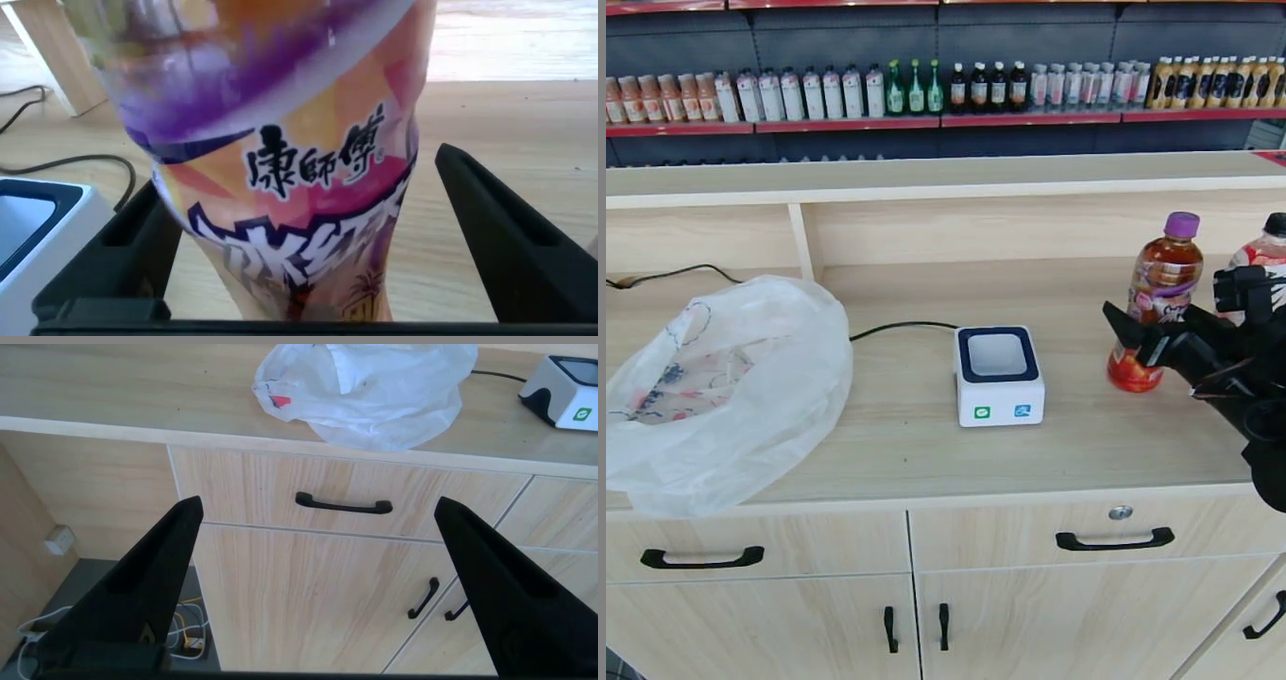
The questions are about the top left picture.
Query: What's the distance to the surface at 439,219 from the camera position, in millimetres? Digits only.
Result: 175
Query: Between the surface at 557,138 and the surface at 569,65, what's closest to the camera?
Result: surface at 557,138
Query: Tell me: the surface at 83,150 or the surface at 446,110, which is nearer the camera?
Result: surface at 446,110
Query: Estimate depth: the surface at 539,47. (in millimetres) Digits only.
Result: 286
Query: how far away is the surface at 446,110 from the surface at 557,138
(in millimetres) Digits only.
Result: 82
Query: Estimate depth: the surface at 440,102. (in millimetres) Digits only.
Result: 283
